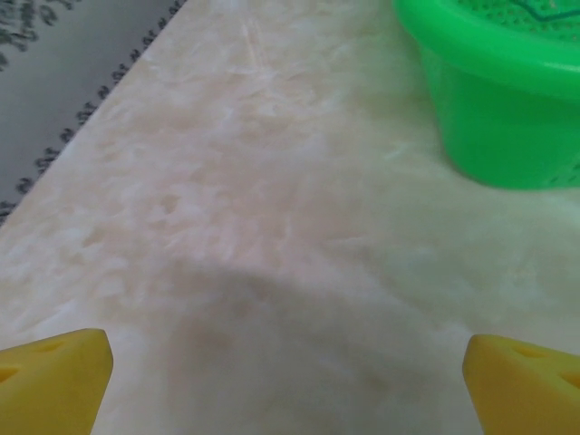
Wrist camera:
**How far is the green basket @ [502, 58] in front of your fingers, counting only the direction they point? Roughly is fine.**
The axial distance from the jaws to the green basket @ [502, 58] is 3 cm.

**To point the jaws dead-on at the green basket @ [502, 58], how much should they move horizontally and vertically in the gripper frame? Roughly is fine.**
The sideways and vertical offset from the gripper's axis to the green basket @ [502, 58] is 6 cm right and 7 cm up.

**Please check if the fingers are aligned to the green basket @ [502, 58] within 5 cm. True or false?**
False.

